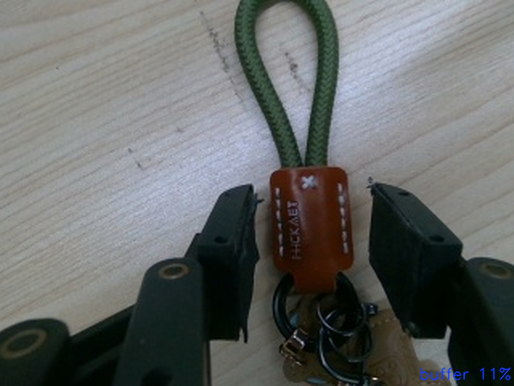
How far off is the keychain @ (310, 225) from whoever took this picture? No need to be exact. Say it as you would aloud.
eleven centimetres

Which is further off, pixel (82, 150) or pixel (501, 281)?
pixel (82, 150)

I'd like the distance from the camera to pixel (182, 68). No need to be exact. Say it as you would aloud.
twelve centimetres

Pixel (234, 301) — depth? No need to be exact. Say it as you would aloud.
seven centimetres

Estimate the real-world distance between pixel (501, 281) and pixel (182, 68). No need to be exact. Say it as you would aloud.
eleven centimetres

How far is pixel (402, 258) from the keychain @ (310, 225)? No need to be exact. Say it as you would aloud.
three centimetres

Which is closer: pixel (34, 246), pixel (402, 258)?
pixel (402, 258)

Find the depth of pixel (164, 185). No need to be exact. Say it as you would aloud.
twelve centimetres

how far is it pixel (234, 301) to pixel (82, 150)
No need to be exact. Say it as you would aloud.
eight centimetres

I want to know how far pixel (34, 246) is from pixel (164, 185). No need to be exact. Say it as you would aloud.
five centimetres

